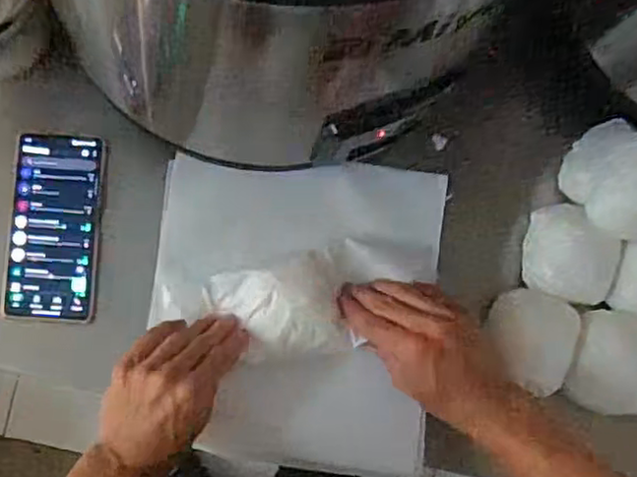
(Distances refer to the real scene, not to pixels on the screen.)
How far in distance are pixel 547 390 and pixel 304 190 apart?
0.880 ft

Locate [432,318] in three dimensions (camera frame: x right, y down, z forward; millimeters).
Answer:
(85, 61, 515)

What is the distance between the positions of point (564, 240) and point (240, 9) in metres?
0.341

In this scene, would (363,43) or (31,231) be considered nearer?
(363,43)

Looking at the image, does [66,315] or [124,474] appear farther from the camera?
[66,315]

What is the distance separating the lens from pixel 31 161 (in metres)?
0.564

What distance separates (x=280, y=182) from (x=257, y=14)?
0.178m

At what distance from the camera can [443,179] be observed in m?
0.627

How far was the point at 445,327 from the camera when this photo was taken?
508mm

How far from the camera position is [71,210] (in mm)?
564

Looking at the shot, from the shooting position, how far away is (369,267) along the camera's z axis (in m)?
0.596

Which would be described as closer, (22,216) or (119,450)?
(119,450)

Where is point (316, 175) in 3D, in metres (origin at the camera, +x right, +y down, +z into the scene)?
(-0.003, -0.055, 0.598)

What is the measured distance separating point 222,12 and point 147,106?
14.7 cm

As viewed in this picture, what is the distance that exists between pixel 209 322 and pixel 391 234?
0.180 meters

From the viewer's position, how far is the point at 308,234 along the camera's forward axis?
1.935ft

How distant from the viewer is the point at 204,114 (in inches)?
21.60

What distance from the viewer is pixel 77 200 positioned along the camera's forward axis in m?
0.565

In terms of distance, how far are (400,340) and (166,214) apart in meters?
0.232

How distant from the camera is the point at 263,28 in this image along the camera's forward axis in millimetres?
457

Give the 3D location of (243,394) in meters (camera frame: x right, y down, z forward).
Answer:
(-0.068, 0.142, 0.591)
